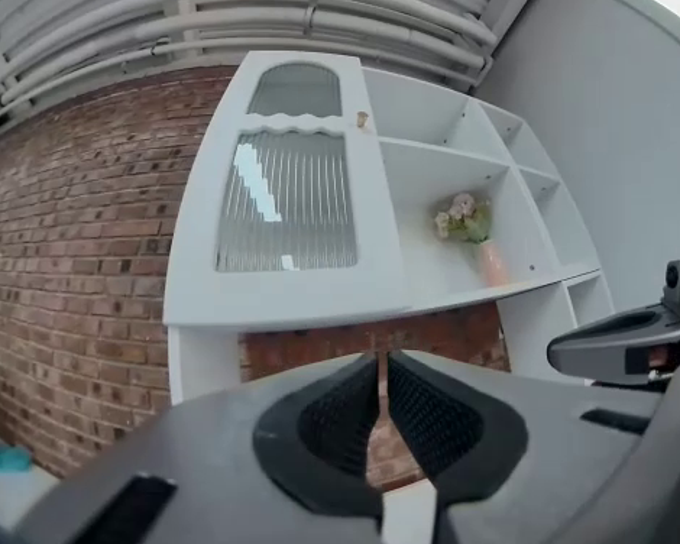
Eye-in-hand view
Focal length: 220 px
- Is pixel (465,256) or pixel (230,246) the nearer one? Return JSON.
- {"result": "pixel (230,246)"}
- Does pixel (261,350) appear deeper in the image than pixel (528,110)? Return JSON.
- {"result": false}
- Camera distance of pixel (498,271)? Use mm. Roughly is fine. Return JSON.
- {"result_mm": 445}
